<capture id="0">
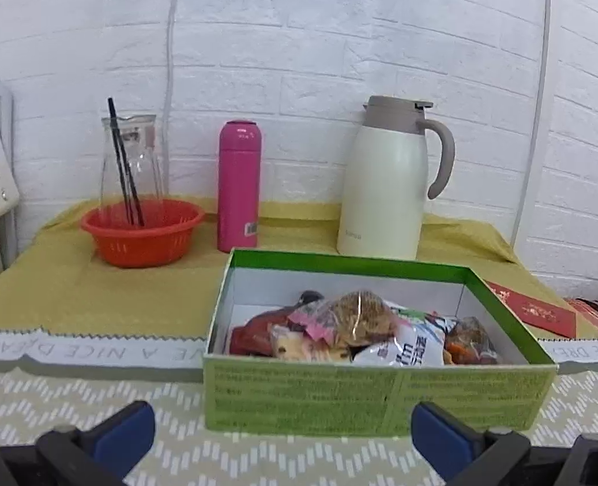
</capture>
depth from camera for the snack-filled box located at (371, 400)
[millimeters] approx. 289 millimetres
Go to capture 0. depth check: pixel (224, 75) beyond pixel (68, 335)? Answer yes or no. yes
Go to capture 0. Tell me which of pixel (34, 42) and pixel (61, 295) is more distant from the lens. pixel (34, 42)
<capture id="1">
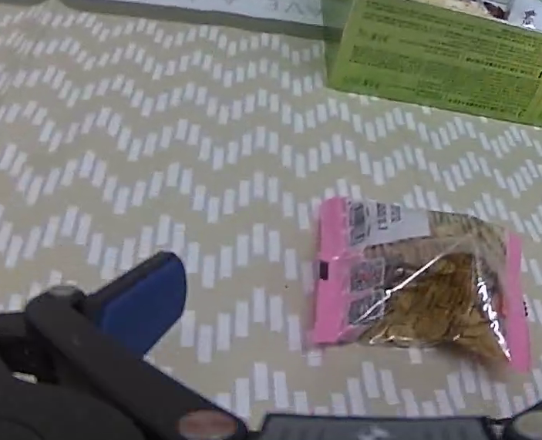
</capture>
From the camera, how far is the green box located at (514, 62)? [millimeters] approx. 318 millimetres
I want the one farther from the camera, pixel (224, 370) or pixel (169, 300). pixel (224, 370)
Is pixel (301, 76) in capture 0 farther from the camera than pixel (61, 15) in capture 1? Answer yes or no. yes
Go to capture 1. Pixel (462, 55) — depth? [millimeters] approx. 316 millimetres
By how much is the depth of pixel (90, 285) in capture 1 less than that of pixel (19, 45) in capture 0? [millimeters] 357 millimetres
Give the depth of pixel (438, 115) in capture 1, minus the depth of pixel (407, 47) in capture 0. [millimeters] -323 millimetres
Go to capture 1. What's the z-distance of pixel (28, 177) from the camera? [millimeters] approx. 250 millimetres
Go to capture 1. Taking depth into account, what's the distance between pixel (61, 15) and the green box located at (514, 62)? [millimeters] approx. 293 millimetres
